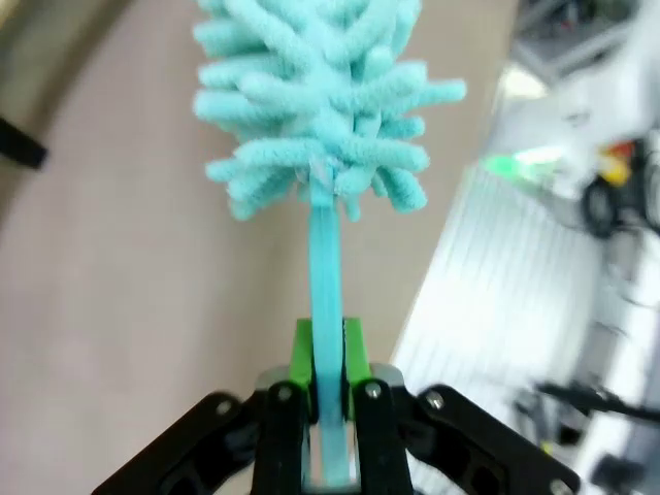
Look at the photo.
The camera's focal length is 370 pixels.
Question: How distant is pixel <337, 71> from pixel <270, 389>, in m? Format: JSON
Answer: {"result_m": 0.095}

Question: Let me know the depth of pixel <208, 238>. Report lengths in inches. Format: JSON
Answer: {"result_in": 12.5}

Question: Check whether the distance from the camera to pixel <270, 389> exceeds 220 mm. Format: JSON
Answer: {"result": false}

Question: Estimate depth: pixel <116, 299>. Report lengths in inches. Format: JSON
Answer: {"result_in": 11.5}

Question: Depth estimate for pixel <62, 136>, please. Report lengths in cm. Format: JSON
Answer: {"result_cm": 27.6}

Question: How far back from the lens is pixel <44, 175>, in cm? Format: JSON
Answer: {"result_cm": 27.1}

